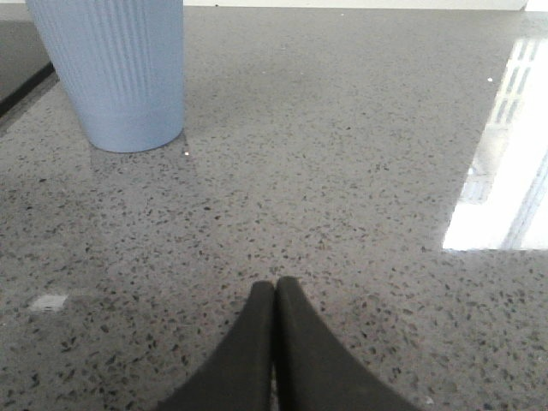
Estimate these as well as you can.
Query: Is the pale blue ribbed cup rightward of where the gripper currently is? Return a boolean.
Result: False
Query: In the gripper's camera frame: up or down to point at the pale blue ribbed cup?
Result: Up
